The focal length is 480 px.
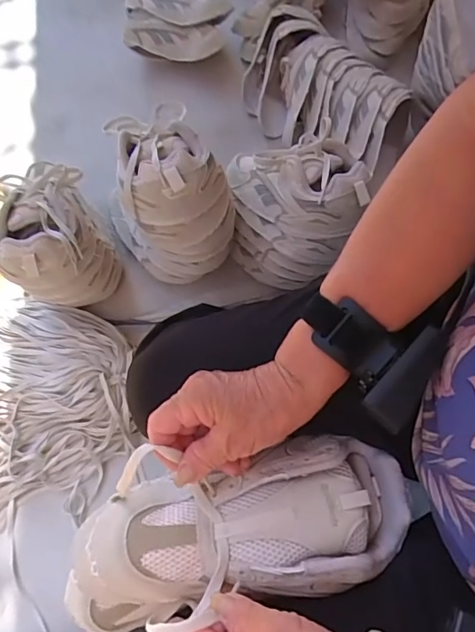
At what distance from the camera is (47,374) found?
0.730m

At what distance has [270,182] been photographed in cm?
65.5

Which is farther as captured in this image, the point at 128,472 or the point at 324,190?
the point at 324,190

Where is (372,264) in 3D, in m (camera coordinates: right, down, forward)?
(0.082, -0.032, 0.292)

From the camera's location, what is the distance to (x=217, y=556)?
327mm

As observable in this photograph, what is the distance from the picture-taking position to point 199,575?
13.05 inches

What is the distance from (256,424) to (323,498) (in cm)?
8.7

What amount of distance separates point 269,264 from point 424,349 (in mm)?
457

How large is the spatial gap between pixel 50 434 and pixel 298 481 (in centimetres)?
50.8

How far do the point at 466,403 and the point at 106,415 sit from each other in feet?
1.763

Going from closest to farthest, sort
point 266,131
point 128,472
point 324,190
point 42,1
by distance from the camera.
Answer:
point 128,472, point 324,190, point 266,131, point 42,1

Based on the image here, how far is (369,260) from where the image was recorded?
29.4cm

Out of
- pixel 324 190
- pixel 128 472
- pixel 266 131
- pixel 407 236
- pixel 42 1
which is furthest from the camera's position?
pixel 42 1

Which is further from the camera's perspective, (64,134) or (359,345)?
(64,134)

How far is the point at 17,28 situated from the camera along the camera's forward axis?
1.076 m

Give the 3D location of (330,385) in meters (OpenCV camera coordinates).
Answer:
(0.060, 0.045, 0.306)

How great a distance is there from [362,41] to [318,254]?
0.629 m

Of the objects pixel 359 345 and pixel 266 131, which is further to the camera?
pixel 266 131

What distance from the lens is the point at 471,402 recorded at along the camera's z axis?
11.44 inches

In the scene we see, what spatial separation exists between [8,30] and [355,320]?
45.83 inches

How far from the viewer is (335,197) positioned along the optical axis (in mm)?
606

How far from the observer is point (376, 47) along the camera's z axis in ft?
3.293

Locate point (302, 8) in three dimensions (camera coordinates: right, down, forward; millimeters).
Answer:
(135, -636, 991)
